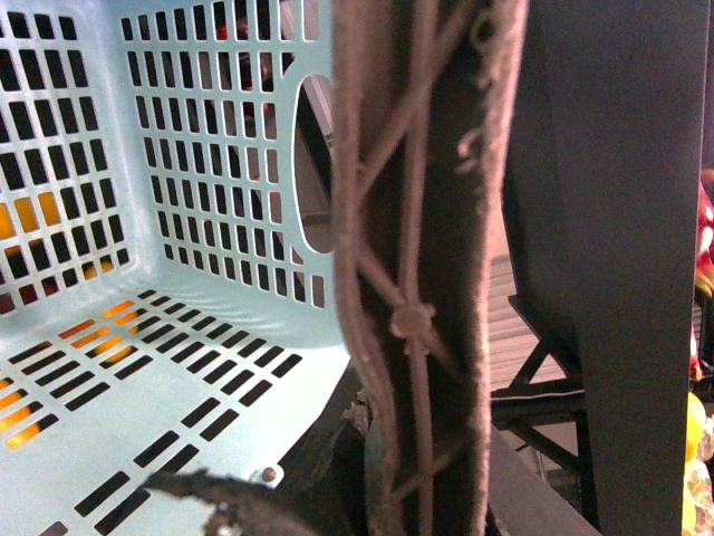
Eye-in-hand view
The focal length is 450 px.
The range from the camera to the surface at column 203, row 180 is 315 millimeters.
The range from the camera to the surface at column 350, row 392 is 85 millimeters.
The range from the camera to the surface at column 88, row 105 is 299 millimeters.
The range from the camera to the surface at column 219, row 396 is 268 millimeters.
